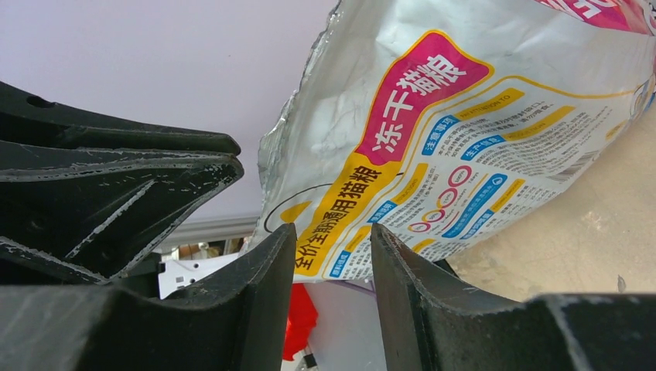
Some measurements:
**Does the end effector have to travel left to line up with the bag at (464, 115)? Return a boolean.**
False

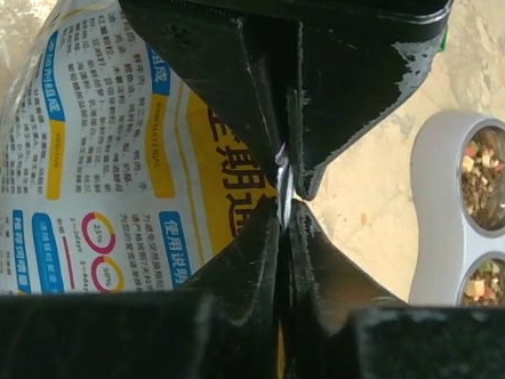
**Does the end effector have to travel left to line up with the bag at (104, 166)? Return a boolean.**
True

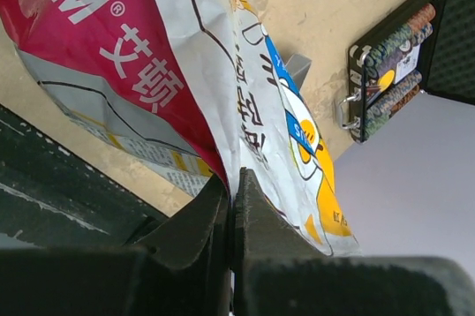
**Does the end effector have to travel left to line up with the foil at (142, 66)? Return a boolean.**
True

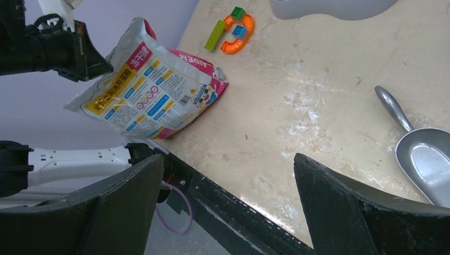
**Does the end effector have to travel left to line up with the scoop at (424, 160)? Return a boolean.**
False

